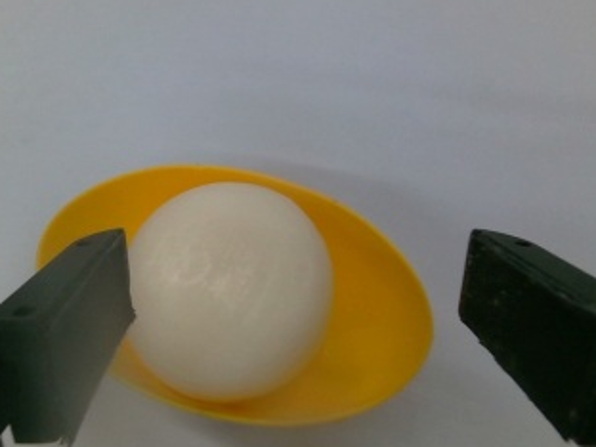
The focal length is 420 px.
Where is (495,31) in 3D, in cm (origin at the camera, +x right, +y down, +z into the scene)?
(10.3, -10.1, 22.8)

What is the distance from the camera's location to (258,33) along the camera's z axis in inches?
9.49

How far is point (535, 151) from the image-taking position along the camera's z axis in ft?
0.65

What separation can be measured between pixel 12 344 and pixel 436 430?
145 millimetres

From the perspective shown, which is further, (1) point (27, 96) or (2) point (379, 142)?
(1) point (27, 96)

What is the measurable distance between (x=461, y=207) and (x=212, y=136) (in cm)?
12.4

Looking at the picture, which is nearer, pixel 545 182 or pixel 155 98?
pixel 545 182

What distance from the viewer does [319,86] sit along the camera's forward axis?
0.22m

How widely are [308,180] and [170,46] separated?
0.13 meters

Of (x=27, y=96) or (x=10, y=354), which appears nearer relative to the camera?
(x=10, y=354)

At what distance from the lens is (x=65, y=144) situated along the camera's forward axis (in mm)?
220

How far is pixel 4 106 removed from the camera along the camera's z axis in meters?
0.23

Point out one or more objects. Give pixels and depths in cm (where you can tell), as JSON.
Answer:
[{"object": "white round egg", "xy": [230, 285]}, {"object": "yellow plastic cup", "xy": [373, 329], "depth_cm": 13.7}]

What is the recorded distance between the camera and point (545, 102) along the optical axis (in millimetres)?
208

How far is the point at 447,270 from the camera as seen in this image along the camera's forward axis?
0.18 meters

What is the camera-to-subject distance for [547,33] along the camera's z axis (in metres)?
0.23

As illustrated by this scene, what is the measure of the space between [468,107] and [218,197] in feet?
0.46

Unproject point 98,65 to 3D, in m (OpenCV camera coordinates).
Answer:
(-0.122, -0.096, 0.242)
